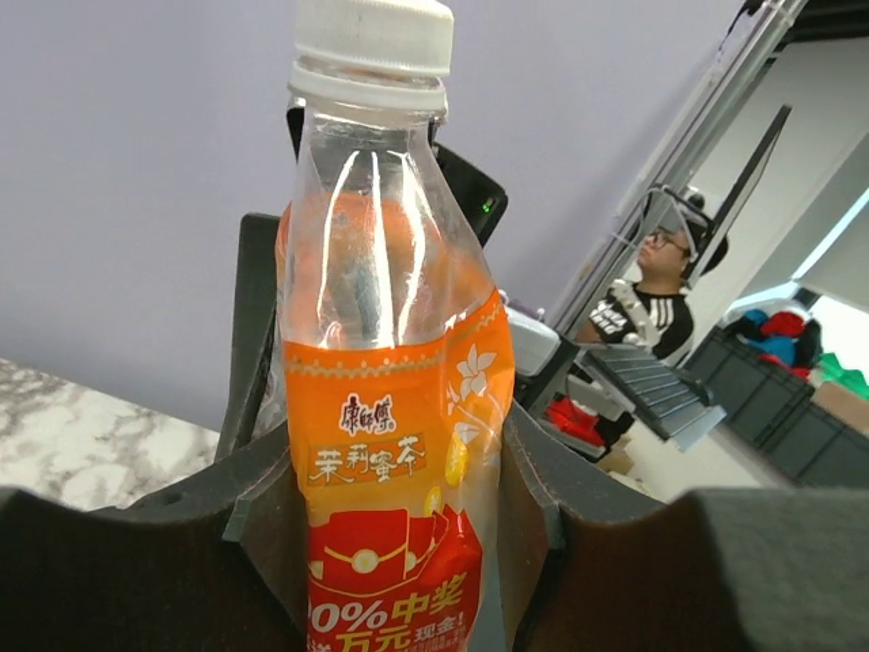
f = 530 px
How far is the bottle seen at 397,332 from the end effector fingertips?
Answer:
About 6.1 cm.
